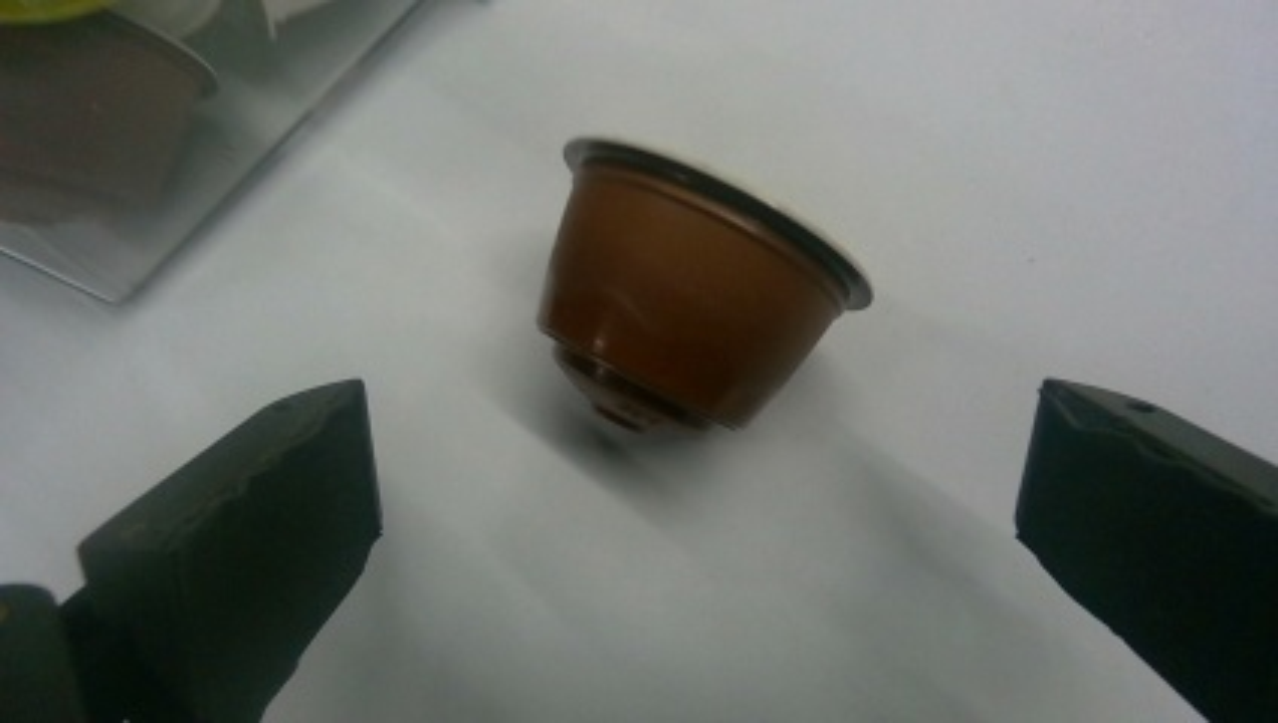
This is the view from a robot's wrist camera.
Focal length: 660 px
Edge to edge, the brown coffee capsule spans 4.1 centimeters.
